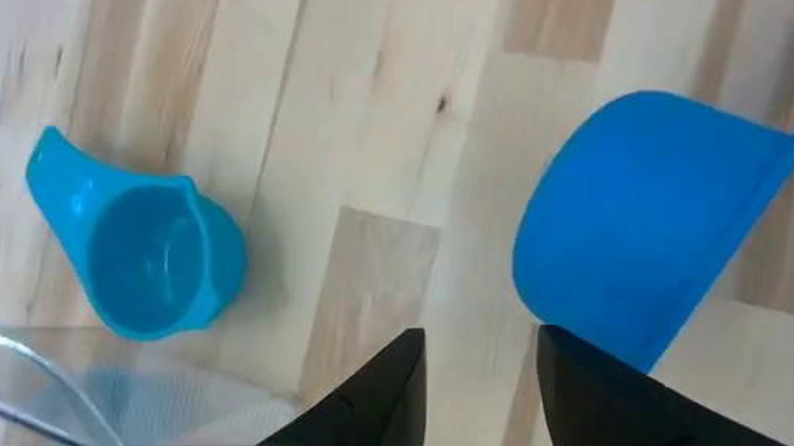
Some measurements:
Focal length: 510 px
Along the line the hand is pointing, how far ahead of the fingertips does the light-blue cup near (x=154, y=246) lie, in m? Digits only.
0.115
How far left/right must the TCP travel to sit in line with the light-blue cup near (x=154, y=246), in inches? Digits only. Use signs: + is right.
-5.3
